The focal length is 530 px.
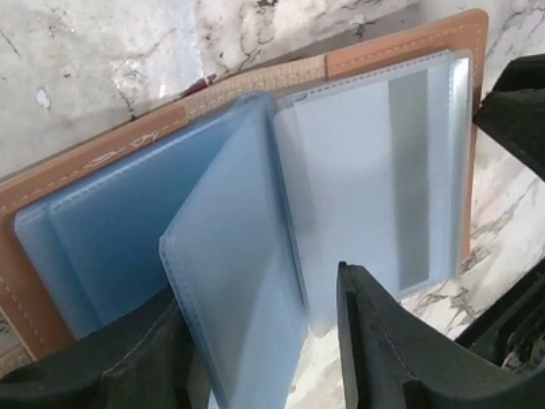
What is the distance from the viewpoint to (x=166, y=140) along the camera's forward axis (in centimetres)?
13.3

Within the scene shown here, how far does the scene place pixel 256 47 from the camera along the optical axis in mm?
146

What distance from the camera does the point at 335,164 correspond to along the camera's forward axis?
0.522 ft

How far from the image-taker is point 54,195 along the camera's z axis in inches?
4.75

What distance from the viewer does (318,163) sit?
0.516ft

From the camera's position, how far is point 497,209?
0.298 metres

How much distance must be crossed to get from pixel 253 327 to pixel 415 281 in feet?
0.243

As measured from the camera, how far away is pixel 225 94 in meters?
0.143

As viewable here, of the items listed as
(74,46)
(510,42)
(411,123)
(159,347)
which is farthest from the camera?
(510,42)

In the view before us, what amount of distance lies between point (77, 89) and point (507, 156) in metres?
0.237

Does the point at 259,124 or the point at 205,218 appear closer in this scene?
the point at 205,218

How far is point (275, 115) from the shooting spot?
148mm

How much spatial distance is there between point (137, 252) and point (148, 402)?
5.5 cm

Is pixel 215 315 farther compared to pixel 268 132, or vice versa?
pixel 268 132

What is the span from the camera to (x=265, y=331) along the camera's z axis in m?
0.155

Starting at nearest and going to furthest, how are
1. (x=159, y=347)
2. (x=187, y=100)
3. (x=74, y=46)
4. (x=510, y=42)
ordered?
(x=159, y=347), (x=74, y=46), (x=187, y=100), (x=510, y=42)

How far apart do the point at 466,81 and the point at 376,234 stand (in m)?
0.057

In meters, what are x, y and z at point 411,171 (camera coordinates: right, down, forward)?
(0.045, -0.011, 0.168)

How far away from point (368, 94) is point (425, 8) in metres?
0.061

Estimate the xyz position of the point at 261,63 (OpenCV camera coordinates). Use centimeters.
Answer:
(-0.3, -4.0, 15.0)

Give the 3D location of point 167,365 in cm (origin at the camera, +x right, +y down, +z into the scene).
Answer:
(-2.0, 3.0, 9.9)

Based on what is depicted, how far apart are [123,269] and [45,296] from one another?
0.019 m

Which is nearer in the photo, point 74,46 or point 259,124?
point 74,46
